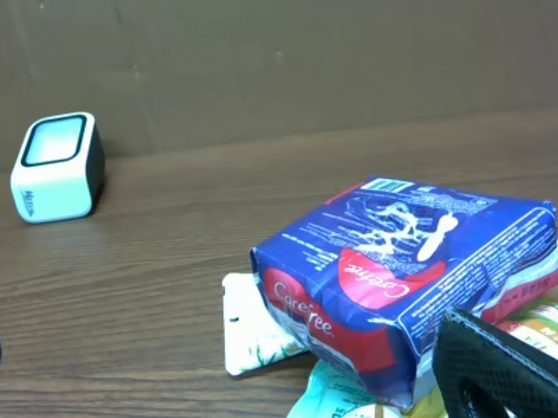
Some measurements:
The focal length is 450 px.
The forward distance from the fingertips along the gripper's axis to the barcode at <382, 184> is 19.4cm.
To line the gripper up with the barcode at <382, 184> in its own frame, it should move 11.0cm right and 6.3cm down.
